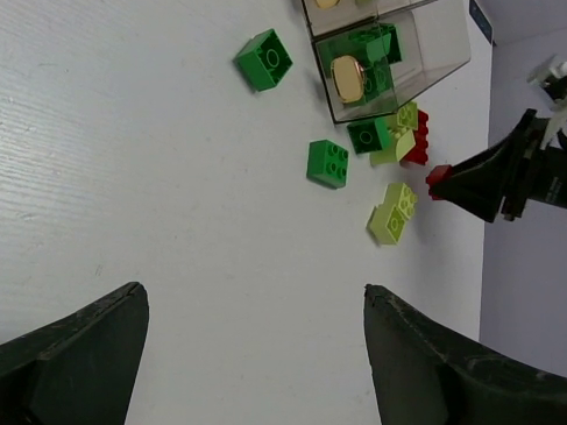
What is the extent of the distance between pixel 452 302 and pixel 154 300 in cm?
48.8

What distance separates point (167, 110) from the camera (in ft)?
1.004

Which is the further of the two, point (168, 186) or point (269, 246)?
point (269, 246)

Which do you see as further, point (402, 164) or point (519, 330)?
point (519, 330)

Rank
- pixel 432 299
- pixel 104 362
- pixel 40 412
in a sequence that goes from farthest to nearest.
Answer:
pixel 432 299 > pixel 104 362 > pixel 40 412

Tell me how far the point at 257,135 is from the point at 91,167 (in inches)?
5.61

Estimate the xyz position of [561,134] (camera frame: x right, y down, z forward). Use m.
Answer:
(0.282, -0.078, 0.473)

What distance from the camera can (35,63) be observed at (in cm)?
24.5

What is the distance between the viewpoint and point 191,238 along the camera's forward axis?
1.034 ft

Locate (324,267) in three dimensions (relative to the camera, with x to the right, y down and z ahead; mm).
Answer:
(38, 51, 426)

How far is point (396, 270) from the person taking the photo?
1.737 ft

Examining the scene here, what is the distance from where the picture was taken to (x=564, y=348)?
0.696m

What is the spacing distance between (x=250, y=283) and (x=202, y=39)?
18.3 cm

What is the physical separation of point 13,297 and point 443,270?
21.14 inches

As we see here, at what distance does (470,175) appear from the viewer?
496mm

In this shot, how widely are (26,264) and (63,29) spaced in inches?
5.20

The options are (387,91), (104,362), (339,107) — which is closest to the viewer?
(104,362)

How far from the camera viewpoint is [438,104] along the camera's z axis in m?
0.633

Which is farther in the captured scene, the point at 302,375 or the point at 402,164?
the point at 402,164

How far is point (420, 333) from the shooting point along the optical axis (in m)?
0.098

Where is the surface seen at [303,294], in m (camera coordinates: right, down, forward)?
(0.017, 0.072, 0.402)

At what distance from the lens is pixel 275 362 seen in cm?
37.2

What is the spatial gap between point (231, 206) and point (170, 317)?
9.4 cm
